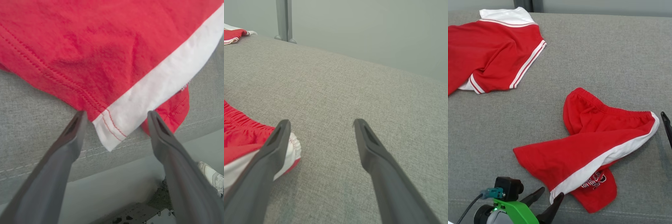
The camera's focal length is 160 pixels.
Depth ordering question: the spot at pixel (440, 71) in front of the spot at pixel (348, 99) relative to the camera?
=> no
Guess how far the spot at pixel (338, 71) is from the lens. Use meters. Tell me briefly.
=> Its depth is about 0.287m.
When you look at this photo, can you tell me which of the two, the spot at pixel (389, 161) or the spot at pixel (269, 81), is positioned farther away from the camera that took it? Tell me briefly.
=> That's the spot at pixel (269, 81).
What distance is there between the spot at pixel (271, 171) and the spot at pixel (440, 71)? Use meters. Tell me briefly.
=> Best guess: 0.671m.
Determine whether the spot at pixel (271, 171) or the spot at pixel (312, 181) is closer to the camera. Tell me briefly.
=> The spot at pixel (271, 171) is nearer the lens.
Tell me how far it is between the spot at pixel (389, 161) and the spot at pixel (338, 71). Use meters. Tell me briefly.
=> That's roughly 0.232m.
